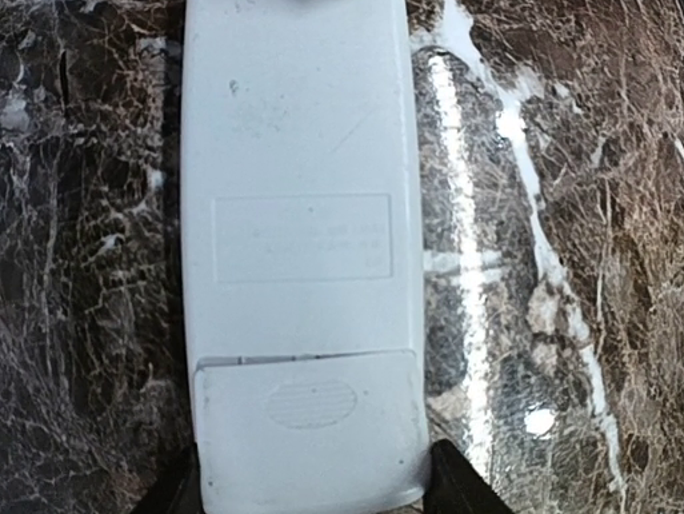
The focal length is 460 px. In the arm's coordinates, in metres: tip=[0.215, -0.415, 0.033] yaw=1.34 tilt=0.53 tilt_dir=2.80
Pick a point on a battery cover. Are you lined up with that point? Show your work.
Battery cover: at (310, 435)
Going straight down, the gripper lands at: (319, 465)
Gap right in the image ≈ -0.002 m
Gap up in the image ≈ 0.010 m
Image right, in the arm's axes = (cos(yaw), sin(yaw)) = (cos(1.34), sin(1.34)) = (0.229, 0.973)
Image up, in the arm's axes = (-sin(yaw), cos(yaw)) = (-0.973, 0.229)
Move = gap right · image right + gap up · image up = -0.002 · (0.229, 0.973) + 0.010 · (-0.973, 0.229) = (-0.010, 0.000) m
Target = tip + move = (0.215, -0.415) + (-0.010, 0.000) = (0.205, -0.415) m
Length of the move = √((-0.010)² + 0.000²) = 0.010 m
Lined up (within 0.02 m)? 0.010 < 0.02, so yes
